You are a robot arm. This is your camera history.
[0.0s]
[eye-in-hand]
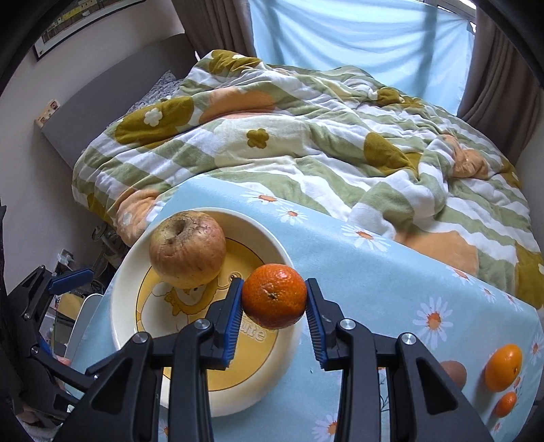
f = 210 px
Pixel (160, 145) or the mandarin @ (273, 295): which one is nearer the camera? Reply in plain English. In the comparison between pixel (160, 145) and the mandarin @ (273, 295), the closer to the camera is the mandarin @ (273, 295).
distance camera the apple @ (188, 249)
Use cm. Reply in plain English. The apple @ (188, 249) appears at a camera distance of 15.0cm.
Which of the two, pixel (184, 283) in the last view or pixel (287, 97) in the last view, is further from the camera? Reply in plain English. From the camera's viewpoint, the farther of pixel (184, 283) in the last view and pixel (287, 97) in the last view is pixel (287, 97) in the last view.
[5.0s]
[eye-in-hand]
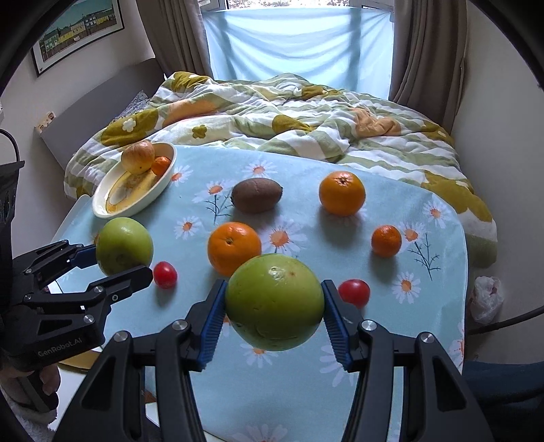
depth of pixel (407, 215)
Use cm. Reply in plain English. Pixel (407, 215) has a depth from the camera of 25.3cm.
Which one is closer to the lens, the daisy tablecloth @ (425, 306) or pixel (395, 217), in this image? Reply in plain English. Looking at the daisy tablecloth @ (425, 306) and pixel (395, 217), what sits nearer the lens is the daisy tablecloth @ (425, 306).
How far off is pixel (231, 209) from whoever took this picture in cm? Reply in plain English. The camera's distance to pixel (231, 209) comes out to 28.5cm.
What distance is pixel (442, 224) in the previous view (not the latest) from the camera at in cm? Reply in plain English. Looking through the camera, pixel (442, 224) in the previous view (not the latest) is about 38.6cm away.
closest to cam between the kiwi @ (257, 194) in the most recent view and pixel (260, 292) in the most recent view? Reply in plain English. Of the kiwi @ (257, 194) in the most recent view and pixel (260, 292) in the most recent view, the lower depth value goes to pixel (260, 292) in the most recent view.
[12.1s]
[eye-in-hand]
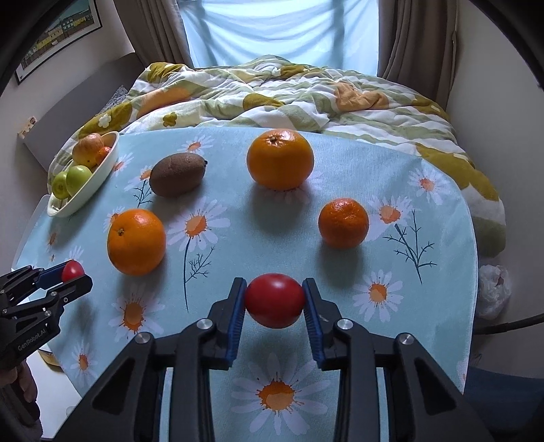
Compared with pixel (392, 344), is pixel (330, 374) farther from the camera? yes
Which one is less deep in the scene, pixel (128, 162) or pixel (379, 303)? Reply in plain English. Pixel (128, 162) and pixel (379, 303) differ in depth, and the closer of them is pixel (379, 303).
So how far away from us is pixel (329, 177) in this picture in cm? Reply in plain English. The camera's distance to pixel (329, 177) comes out to 19.6cm.
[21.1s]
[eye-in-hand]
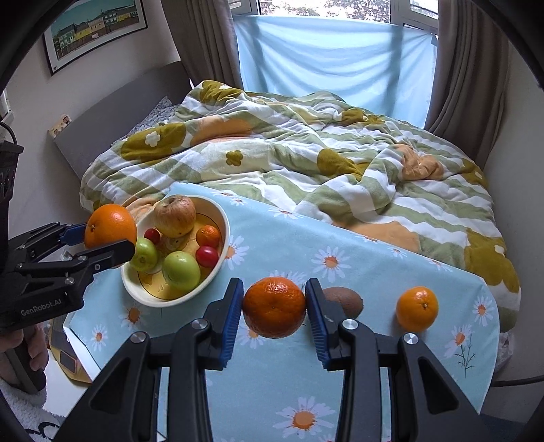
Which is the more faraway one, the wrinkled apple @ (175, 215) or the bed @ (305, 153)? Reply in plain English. Of the two, the wrinkled apple @ (175, 215) and the bed @ (305, 153), the farther is the bed.
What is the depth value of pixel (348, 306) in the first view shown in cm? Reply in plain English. The z-distance from the camera to pixel (348, 306) in the first view shown is 17.7cm.
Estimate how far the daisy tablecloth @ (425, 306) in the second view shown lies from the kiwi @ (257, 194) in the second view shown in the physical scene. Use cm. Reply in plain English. The 3D distance between the kiwi @ (257, 194) in the second view shown and the daisy tablecloth @ (425, 306) in the second view shown comes to 24.4cm.
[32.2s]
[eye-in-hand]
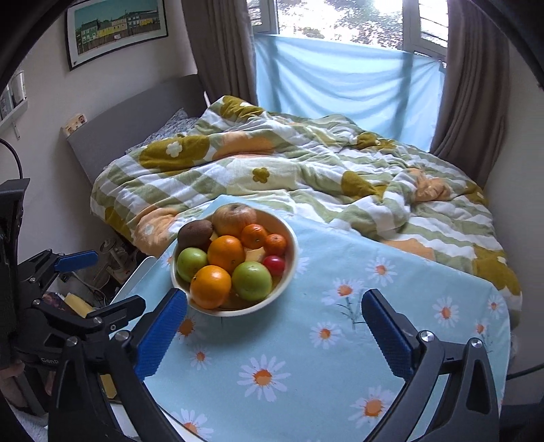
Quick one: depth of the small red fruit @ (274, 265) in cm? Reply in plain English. In this image, the depth of the small red fruit @ (274, 265) is roughly 29.3cm.
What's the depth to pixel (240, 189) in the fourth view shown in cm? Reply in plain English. In camera coordinates, pixel (240, 189) in the fourth view shown has a depth of 58.9cm.
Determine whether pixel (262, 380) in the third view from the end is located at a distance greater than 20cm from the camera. no
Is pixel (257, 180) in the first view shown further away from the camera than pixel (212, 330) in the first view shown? yes
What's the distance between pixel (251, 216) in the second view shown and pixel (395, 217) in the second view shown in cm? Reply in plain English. The distance from pixel (251, 216) in the second view shown to pixel (395, 217) in the second view shown is 19.8cm.
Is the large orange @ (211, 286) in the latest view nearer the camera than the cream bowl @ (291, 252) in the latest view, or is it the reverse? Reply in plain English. Looking at the large orange @ (211, 286) in the latest view and the cream bowl @ (291, 252) in the latest view, what sits nearer the lens is the large orange.
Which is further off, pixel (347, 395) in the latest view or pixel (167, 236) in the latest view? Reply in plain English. When pixel (347, 395) in the latest view and pixel (167, 236) in the latest view are compared by camera distance, the farther is pixel (167, 236) in the latest view.
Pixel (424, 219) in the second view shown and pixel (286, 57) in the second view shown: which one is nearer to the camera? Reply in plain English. Of pixel (424, 219) in the second view shown and pixel (286, 57) in the second view shown, the lower depth value goes to pixel (424, 219) in the second view shown.
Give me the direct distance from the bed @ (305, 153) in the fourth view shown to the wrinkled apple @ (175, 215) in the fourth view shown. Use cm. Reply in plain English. In the real scene, the bed @ (305, 153) in the fourth view shown and the wrinkled apple @ (175, 215) in the fourth view shown are separated by 52.2cm, point to point.
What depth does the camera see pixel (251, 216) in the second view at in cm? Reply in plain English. Relative to the camera, pixel (251, 216) in the second view sits at a depth of 27.5cm.
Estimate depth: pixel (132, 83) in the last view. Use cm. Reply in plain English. The camera sees pixel (132, 83) in the last view at a depth of 85.4cm.
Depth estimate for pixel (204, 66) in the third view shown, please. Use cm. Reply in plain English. Pixel (204, 66) in the third view shown lies at roughly 117.3cm from the camera.
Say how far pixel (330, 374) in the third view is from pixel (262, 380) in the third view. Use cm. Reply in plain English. From pixel (330, 374) in the third view to pixel (262, 380) in the third view it is 4.6cm.
